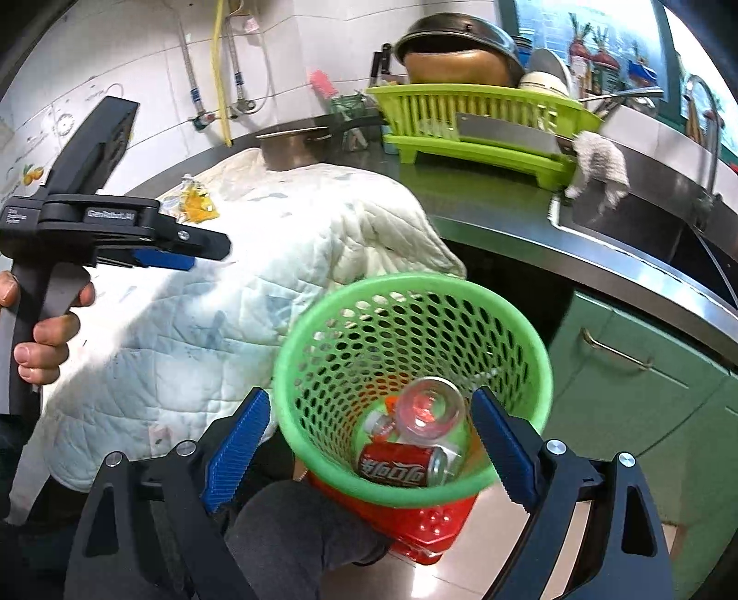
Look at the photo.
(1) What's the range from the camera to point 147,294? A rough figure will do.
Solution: 285 mm
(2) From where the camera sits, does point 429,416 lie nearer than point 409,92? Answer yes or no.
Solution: yes
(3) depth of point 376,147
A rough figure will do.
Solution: 718 mm
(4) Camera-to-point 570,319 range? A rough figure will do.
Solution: 303 mm
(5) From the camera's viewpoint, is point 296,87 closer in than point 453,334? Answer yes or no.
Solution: no
